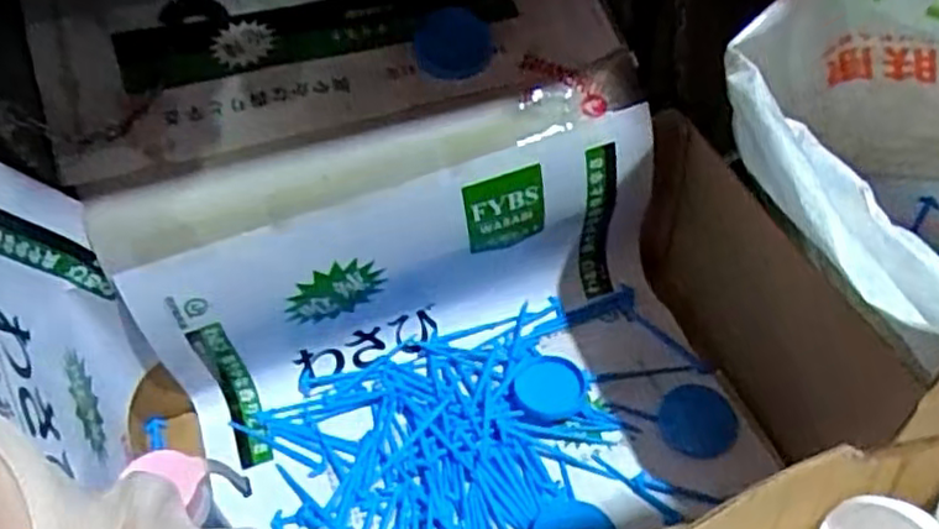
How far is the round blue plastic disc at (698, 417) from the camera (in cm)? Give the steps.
Endpoints: (657, 421), (738, 421)
True size ≈ 8.7 cm
Size in pixels = 738 − 657 = 81 px
Focal length ≈ 800 px
Distance from the camera = focal length × true size / size in pixels = 800 × 8.7 / 81 = 85.9 cm
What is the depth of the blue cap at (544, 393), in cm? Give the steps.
Endpoints: (510, 389), (585, 389)
True size ≈ 8.3 cm
Size in pixels = 585 − 510 = 75 px
Distance from the camera = focal length × true size / size in pixels = 800 × 8.3 / 75 = 88.5 cm
